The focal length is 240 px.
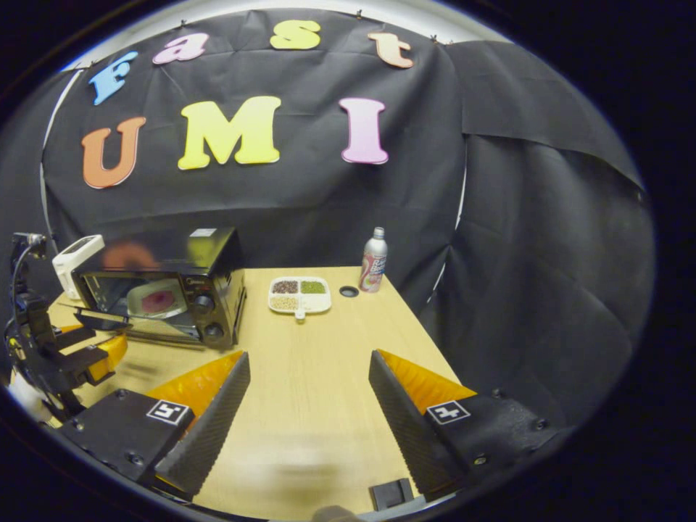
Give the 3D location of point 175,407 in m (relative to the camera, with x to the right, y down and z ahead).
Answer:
(-0.063, 0.066, 0.054)

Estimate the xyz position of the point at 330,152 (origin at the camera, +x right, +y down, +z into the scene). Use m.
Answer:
(-0.042, -0.407, 0.696)

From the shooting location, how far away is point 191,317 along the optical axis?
31.9cm

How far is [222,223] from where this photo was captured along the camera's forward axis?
69.8cm

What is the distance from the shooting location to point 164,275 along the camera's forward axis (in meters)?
0.28

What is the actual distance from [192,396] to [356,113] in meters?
0.87

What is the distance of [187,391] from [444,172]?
0.97 metres

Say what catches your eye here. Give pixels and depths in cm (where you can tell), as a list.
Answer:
- small dark cap (349, 291): 64.8 cm
- slim bottle (373, 259): 61.2 cm
- oven (167, 290)
- table (312, 377): 35.6 cm

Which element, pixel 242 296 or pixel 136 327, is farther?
pixel 242 296

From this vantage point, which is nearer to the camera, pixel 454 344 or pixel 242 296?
pixel 242 296

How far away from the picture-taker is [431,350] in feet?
1.47

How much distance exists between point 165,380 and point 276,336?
0.838 ft

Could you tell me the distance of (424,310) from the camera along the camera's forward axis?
3.594 feet

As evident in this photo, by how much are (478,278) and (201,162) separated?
1.08 metres

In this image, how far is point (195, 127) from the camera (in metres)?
0.51

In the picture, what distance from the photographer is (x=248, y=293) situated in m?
0.58

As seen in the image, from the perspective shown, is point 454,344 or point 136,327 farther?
point 454,344

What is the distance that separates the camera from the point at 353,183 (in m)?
0.76
